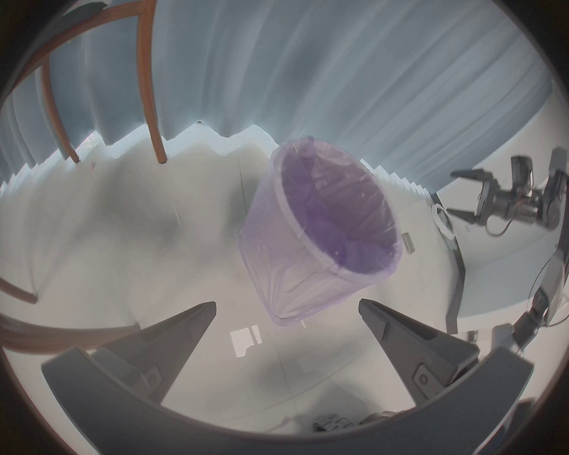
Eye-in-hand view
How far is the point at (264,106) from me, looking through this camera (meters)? 0.409 m
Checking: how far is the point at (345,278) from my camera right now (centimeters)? 14.0 cm
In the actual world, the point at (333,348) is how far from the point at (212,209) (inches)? 18.3 in
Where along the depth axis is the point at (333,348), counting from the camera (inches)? 12.8 in
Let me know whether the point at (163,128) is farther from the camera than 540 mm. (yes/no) no
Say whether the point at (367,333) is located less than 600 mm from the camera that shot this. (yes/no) yes
